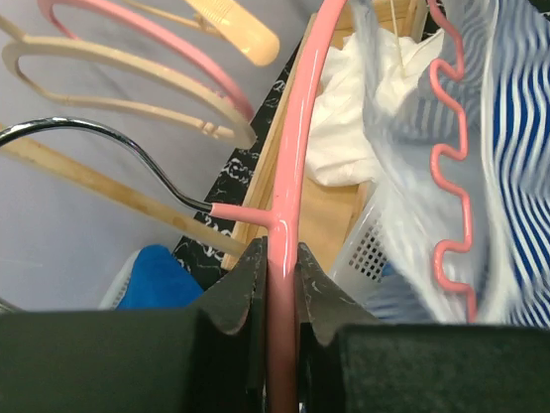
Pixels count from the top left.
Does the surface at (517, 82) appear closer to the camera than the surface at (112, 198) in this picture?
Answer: Yes
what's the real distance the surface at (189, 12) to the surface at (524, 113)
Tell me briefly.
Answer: As the crow flies, the surface at (189, 12) to the surface at (524, 113) is 65 cm.
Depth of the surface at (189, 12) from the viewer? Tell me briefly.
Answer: The range from the camera to the surface at (189, 12) is 69 cm.
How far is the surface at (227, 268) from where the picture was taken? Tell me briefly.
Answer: The distance from the camera to the surface at (227, 268) is 68 cm.
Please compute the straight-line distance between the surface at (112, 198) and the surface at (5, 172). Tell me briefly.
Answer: A string stretched from the surface at (112, 198) to the surface at (5, 172) would measure 32 cm.
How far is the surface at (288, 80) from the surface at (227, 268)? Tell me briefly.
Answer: The distance from the surface at (288, 80) to the surface at (227, 268) is 39 cm.
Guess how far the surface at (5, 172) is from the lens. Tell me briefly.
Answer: The depth of the surface at (5, 172) is 58 cm.
